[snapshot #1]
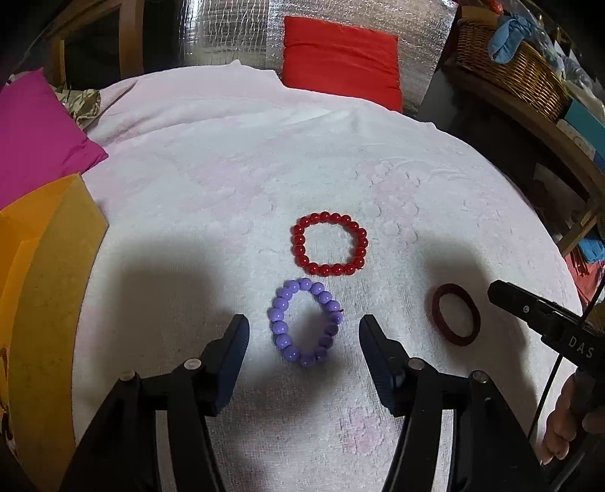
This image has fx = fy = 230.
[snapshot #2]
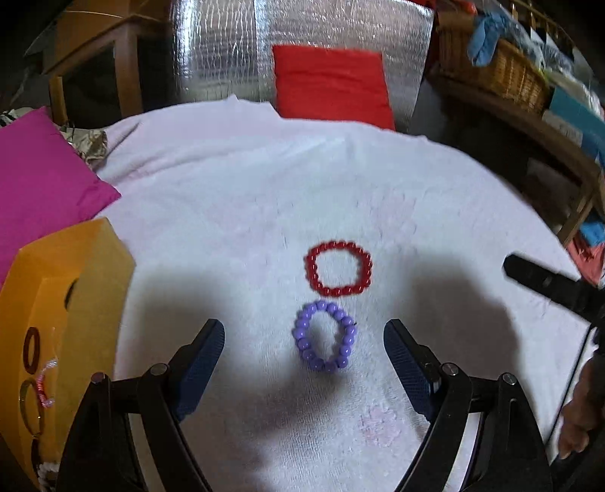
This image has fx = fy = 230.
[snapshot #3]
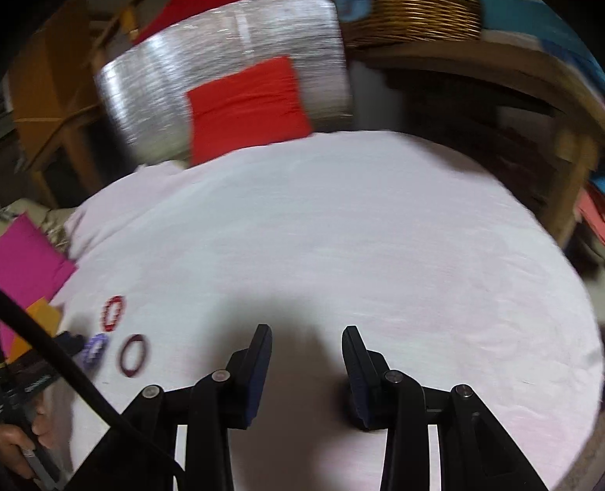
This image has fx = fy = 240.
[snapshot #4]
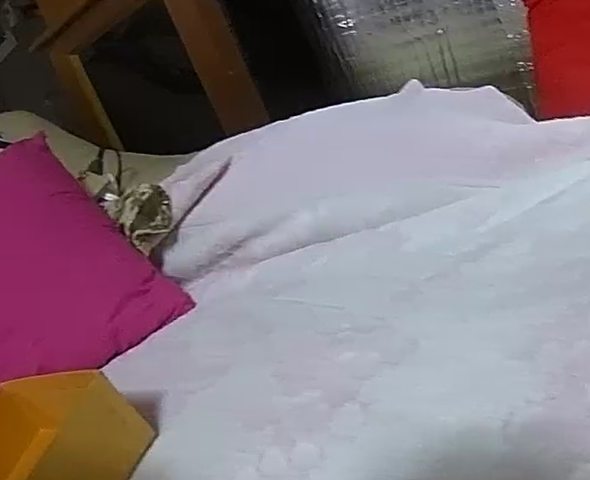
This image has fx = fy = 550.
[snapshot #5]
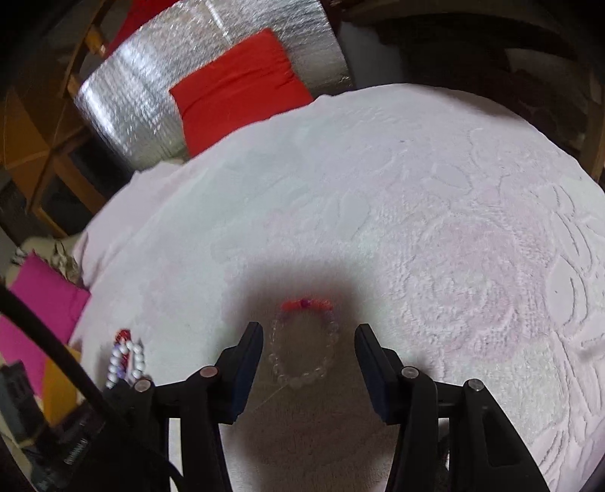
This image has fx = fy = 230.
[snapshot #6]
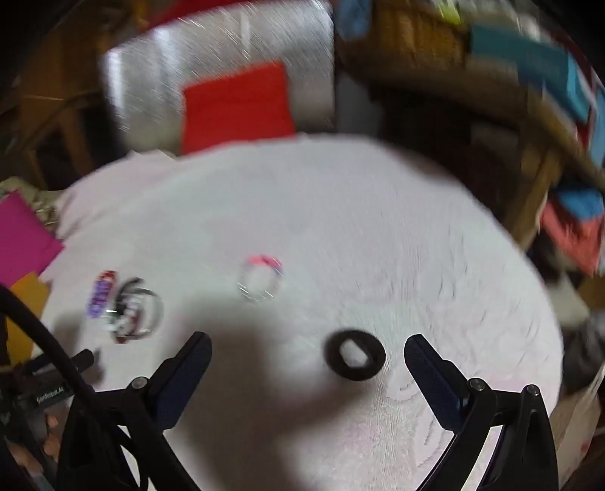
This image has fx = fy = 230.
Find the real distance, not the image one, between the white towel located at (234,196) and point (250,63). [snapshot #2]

Roughly 72.9 centimeters

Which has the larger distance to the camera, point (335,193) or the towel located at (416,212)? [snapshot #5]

Point (335,193)

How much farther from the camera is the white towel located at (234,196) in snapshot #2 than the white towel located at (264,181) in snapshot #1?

6.0 centimeters

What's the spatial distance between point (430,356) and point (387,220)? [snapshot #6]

Roughly 26.5 centimeters

